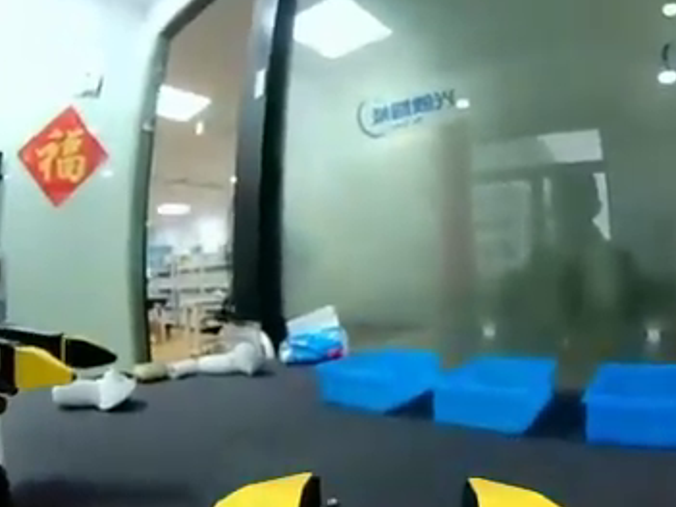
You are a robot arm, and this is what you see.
Question: depth from camera for the point at (563, 249)
Answer in millimetres. Answer in JSON.
Answer: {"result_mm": 593}

Question: The point at (671, 486) from the point at (509, 135), distance (millimetres)? Answer in JSON.
Answer: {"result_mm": 611}

Question: Estimate the true distance between the point at (563, 249) and the point at (370, 293). Answer in millimetres. Answer in JSON.
Answer: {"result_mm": 406}

Question: If I'm looking through this camera, how far away is the point at (178, 257) (millimetres)? Answer in JSON.
Answer: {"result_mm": 1589}

Question: Could you check which is nearer to the camera, the point at (509, 135) or the point at (289, 232)? Answer in JSON.
Answer: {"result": "point at (509, 135)"}

